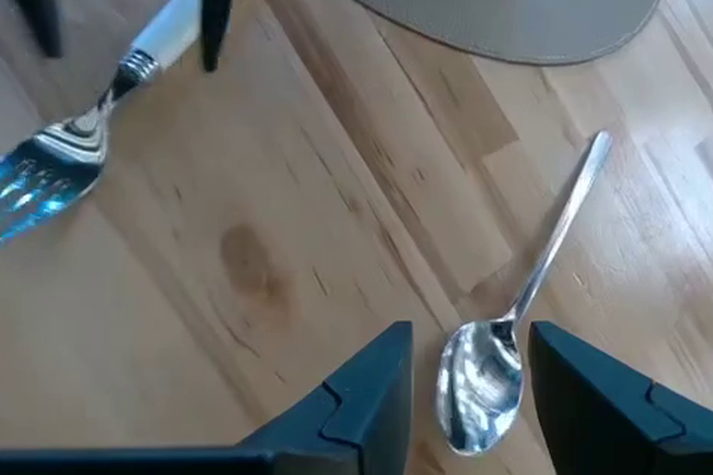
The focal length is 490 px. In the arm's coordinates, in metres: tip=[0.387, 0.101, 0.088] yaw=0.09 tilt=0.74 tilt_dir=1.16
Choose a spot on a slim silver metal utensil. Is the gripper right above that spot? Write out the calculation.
Slim silver metal utensil: pixel (42, 175)
Where the gripper would land: (360, 362)
Offset right in the image ~ -0.113 m
Offset up in the image ~ 0.057 m
Image right, in the arm's axes = (cos(yaw), sin(yaw)) = (cos(0.09), sin(0.09)) = (0.996, 0.090)
Image up, in the arm's axes = (-sin(yaw), cos(yaw)) = (-0.090, 0.996)
Move = offset right * image right + offset up * image up = -0.113 * (0.996, 0.090) + 0.057 * (-0.090, 0.996) = (-0.118, 0.047) m
Target = tip + move = (0.387, 0.101) + (-0.118, 0.047) = (0.269, 0.148) m
Distance to move = sqrt((-0.118)**2 + 0.047**2) = 0.127 m
Lined up (within 0.02 m)? 0.127 >= 0.02, so no
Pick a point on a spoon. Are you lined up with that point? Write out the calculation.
Spoon: pixel (480, 366)
Where the gripper would land: (360, 362)
Offset right in the image ~ 0.047 m
Offset up in the image ~ -0.001 m
Image right, in the arm's axes = (cos(yaw), sin(yaw)) = (cos(0.09), sin(0.09)) = (0.996, 0.090)
Image up, in the arm's axes = (-sin(yaw), cos(yaw)) = (-0.090, 0.996)
Move = offset right * image right + offset up * image up = 0.047 * (0.996, 0.090) + (-0.001) * (-0.090, 0.996) = (0.047, 0.003) m
Target = tip + move = (0.387, 0.101) + (0.047, 0.003) = (0.434, 0.104) m
Distance to move = sqrt(0.047**2 + 0.003**2) = 0.047 m
Lined up (within 0.02 m)? 0.047 >= 0.02, so no
